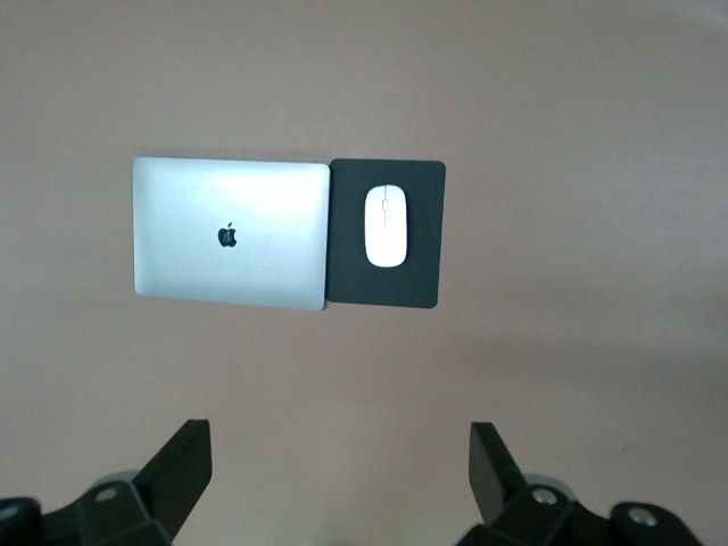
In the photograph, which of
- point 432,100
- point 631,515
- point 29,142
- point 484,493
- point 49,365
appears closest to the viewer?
point 631,515

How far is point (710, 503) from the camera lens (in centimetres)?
62.1

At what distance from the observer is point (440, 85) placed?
1.956 feet

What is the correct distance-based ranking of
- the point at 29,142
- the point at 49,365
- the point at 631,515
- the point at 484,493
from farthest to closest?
the point at 49,365, the point at 29,142, the point at 484,493, the point at 631,515

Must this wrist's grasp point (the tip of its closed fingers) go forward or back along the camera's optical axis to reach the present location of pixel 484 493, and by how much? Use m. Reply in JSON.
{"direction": "back", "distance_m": 0.030}

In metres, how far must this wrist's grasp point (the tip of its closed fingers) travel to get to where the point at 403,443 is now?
0.54

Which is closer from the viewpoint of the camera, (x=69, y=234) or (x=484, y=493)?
(x=484, y=493)

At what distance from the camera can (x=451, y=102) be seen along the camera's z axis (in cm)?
59.7

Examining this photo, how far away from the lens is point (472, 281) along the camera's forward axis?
624mm

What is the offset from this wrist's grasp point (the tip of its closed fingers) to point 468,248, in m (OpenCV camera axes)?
(0.151, -0.103, 0.455)

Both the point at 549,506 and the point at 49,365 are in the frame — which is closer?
the point at 549,506

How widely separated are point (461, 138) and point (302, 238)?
26.2 cm

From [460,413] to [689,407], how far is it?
12.43 inches

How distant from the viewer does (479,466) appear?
5.42 inches

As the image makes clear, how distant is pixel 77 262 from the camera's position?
69.4cm

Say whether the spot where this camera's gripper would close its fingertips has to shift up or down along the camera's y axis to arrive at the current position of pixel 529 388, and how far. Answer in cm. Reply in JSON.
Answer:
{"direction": "down", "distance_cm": 9.7}

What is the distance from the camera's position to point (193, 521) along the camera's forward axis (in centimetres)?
72.8

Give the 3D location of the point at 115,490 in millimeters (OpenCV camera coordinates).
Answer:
(-60, 51, 105)

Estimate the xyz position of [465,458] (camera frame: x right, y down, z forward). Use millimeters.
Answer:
(147, 271, 657)

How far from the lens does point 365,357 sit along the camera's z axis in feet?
2.15

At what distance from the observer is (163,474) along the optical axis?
11.6cm

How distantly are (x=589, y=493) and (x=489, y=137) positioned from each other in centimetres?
53.3

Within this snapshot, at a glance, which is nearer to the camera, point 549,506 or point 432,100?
point 549,506

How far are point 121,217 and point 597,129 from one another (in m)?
0.70

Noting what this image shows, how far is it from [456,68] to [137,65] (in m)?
0.46

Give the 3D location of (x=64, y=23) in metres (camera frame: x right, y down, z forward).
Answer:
(-0.449, -0.377, 0.649)

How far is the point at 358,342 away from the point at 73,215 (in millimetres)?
489
